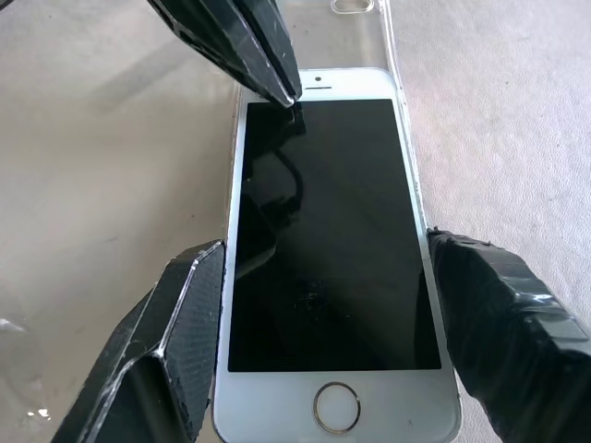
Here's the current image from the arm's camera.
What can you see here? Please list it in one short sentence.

I can see a white smartphone with a dark screen, three black gripper fingers, and some clear plastic on a pale surface.

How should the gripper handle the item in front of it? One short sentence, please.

Hold it gently by its side edges and avoid pressing on the glass screen.

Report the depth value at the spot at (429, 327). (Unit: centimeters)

8.8

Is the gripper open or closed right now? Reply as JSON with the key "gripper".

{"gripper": "open"}

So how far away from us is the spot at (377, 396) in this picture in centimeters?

8.2

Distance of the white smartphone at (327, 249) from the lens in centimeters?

9.9

